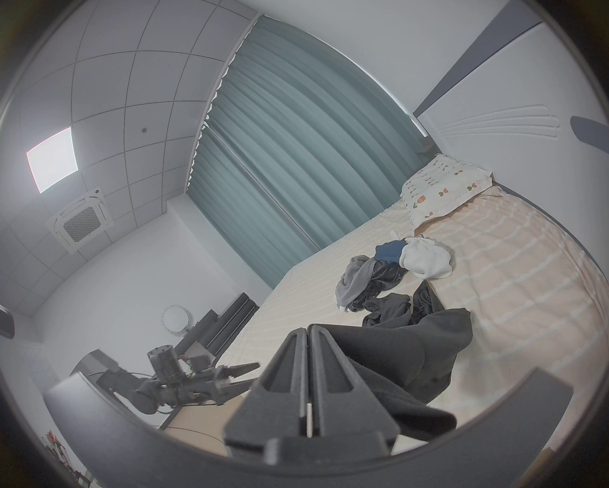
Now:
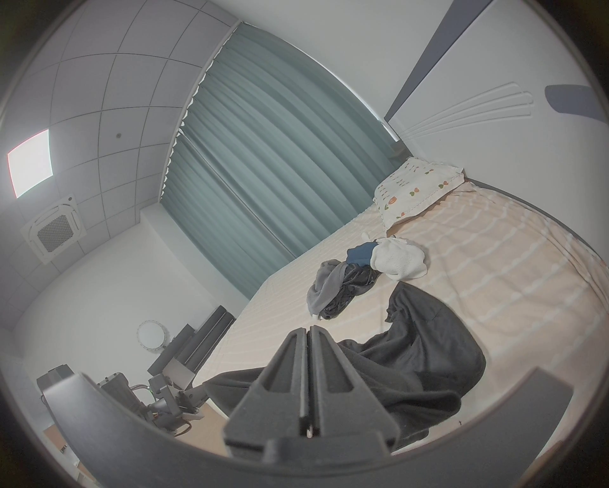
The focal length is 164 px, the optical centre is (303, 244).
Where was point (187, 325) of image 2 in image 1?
[211, 310]
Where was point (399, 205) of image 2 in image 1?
[428, 204]
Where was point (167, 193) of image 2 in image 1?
[193, 184]
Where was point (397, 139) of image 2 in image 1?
[425, 135]
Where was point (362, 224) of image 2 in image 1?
[388, 220]
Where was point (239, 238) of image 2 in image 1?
[264, 229]
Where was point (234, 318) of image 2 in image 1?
[257, 306]
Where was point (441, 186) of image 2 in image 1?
[469, 188]
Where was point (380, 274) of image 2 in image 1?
[406, 271]
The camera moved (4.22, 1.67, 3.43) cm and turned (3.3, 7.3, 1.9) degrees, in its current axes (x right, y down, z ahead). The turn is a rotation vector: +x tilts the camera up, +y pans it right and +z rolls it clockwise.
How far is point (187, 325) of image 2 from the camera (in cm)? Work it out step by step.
Same point in image 1: (211, 310)
Lens distortion: too large to triangulate
Depth: about 211.5 cm
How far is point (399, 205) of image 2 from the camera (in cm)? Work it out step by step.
Same point in image 1: (428, 204)
Lens distortion: too large to triangulate
Depth: about 66.2 cm
